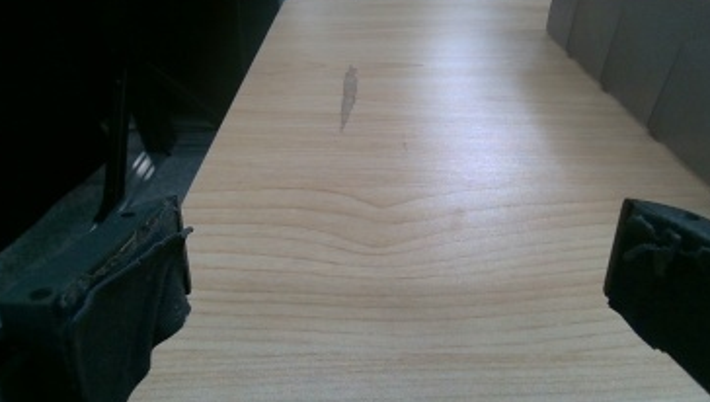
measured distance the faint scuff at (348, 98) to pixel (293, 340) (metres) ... 0.169
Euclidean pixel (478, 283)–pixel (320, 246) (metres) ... 0.061
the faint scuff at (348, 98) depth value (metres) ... 0.264
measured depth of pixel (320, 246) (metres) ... 0.168
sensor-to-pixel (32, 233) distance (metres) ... 1.005
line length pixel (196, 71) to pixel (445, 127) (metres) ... 1.098
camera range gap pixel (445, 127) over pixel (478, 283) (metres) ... 0.086
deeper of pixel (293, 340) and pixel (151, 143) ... pixel (151, 143)
